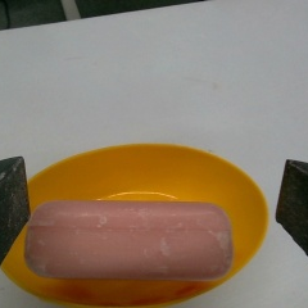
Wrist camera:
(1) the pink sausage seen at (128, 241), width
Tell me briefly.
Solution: I'd put it at 0.028m.
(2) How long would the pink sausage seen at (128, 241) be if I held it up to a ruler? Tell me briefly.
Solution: I'd say 0.074m.
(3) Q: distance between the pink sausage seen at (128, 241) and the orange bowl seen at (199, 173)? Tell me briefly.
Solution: 0.070m
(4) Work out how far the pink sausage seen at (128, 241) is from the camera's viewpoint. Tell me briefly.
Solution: The depth is 0.100m.
